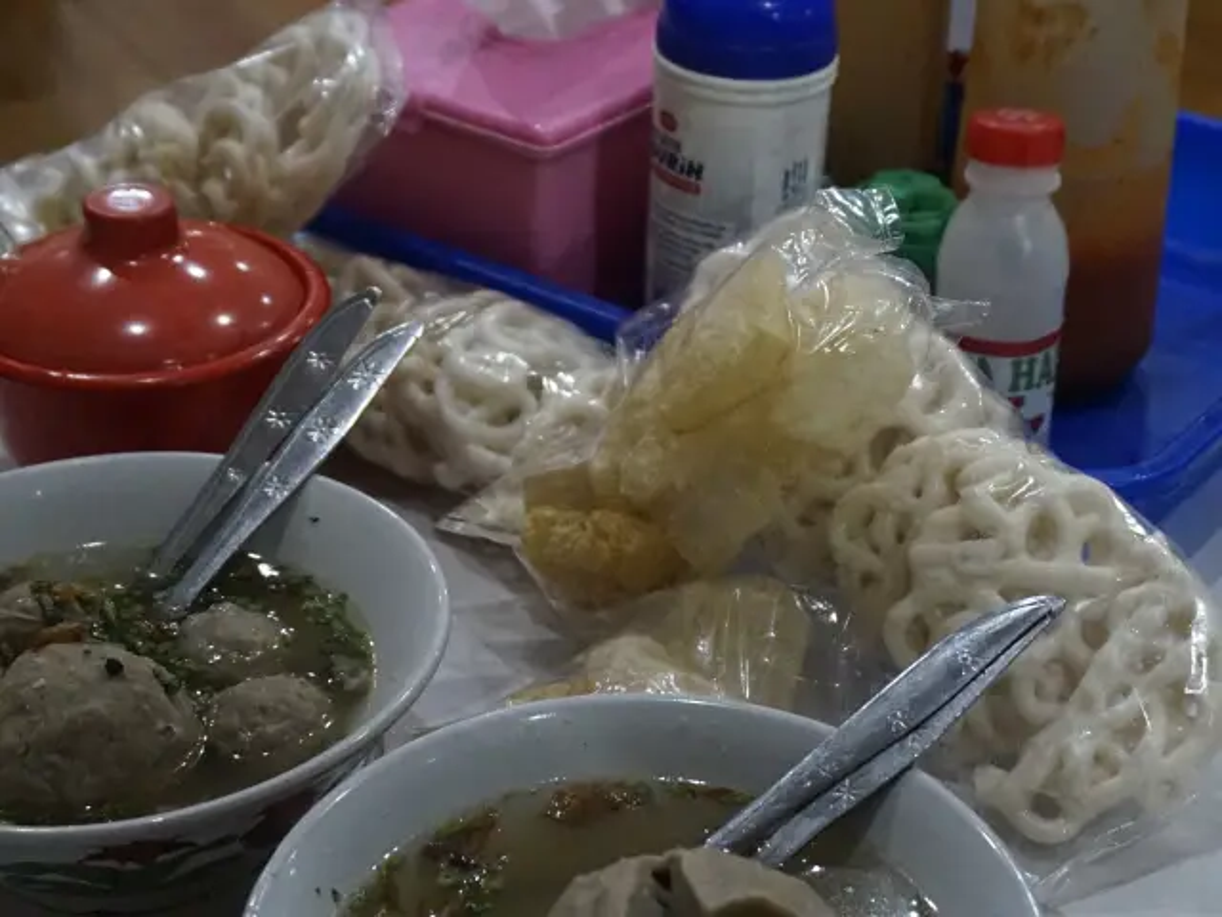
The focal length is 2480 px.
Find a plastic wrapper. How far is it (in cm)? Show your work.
Position in the image: (737, 405)
Edges: (550, 593), (894, 241)
Apparent span = √((894 − 550)² + (593 − 241)²) = 492 px
Actual span ≈ 16.8 cm
Depth = focal length × actual span ÷ apparent span = 2480 × 16.8 ÷ 492 = 84.7 cm
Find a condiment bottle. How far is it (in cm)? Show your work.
Position in the image: (1011, 255)
Edges: (1007, 109), (1033, 438)
Apparent span = √((1033 − 1007)² + (438 − 109)²) = 330 px
Actual span ≈ 12.4 cm
Depth = focal length × actual span ÷ apparent span = 2480 × 12.4 ÷ 330 = 93.2 cm
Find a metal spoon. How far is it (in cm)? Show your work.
Position in the image: (884, 734)
Edges: (724, 849), (1060, 600)
Apparent span = √((1060 − 724)² + (849 − 600)²) = 418 px
Actual span ≈ 11.7 cm
Depth = focal length × actual span ÷ apparent span = 2480 × 11.7 ÷ 418 = 69.4 cm
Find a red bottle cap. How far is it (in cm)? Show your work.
Position in the image: (1016, 138)
Edges: (969, 134), (1064, 142)
Apparent span = √((1064 − 969)² + (142 − 134)²) = 95 px
Actual span ≈ 3.5 cm
Depth = focal length × actual span ÷ apparent span = 2480 × 3.5 ÷ 95 = 91.4 cm
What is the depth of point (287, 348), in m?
0.899
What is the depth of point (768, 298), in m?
0.839
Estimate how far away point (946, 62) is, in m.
1.115
